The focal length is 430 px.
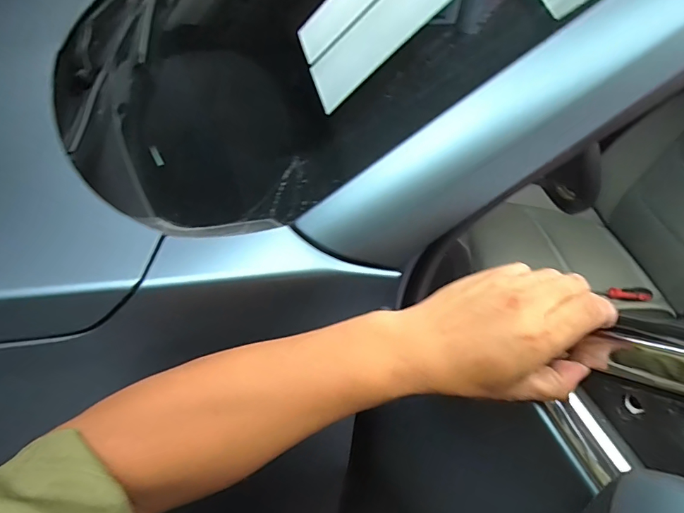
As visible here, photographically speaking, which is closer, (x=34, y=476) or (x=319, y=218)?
(x=34, y=476)

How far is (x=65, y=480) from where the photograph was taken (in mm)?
231

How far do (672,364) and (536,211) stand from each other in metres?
0.787

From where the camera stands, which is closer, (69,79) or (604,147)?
(69,79)

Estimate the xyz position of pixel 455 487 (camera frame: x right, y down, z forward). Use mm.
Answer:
(112, 230, 430)

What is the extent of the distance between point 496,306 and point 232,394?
17.0cm

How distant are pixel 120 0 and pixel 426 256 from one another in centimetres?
91.0

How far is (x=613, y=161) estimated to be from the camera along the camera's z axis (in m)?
1.187

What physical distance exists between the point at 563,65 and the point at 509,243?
2.579ft

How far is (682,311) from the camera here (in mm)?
1010

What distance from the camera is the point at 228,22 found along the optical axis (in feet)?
4.344

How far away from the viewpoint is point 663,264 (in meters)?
1.093

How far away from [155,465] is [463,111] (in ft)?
1.094

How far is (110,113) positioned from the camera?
0.646 m

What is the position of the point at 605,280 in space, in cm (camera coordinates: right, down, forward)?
(65.8, 6.1, 108.1)

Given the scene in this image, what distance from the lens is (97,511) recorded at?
22.0cm

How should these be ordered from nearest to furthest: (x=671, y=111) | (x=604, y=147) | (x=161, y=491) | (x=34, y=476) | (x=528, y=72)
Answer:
(x=34, y=476)
(x=161, y=491)
(x=528, y=72)
(x=671, y=111)
(x=604, y=147)

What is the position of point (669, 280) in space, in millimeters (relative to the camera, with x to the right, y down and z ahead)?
(812, 60, 1072)

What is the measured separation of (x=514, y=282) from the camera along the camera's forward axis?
0.928 ft

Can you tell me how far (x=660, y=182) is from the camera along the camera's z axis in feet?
3.653

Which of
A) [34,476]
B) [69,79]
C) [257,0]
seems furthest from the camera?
[257,0]

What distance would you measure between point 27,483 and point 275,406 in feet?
0.437
